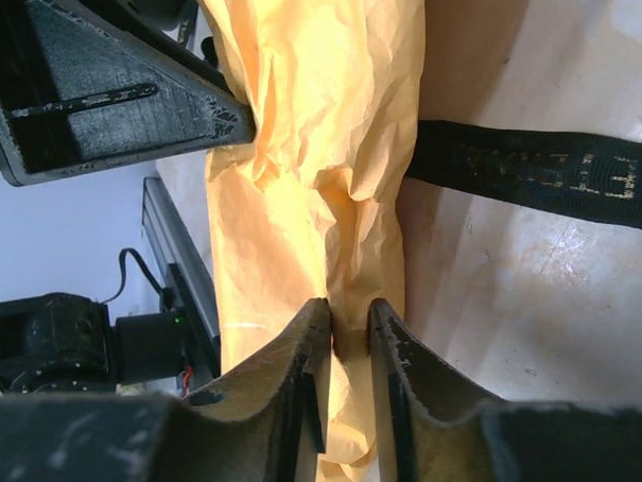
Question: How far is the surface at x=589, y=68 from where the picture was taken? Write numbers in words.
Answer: ten centimetres

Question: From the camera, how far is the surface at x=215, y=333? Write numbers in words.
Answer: forty-one centimetres

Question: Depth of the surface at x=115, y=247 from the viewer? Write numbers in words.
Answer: seventy-one centimetres

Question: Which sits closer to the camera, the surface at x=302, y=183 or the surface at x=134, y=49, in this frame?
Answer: the surface at x=302, y=183

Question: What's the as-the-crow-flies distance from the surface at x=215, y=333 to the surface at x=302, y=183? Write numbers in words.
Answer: thirty centimetres

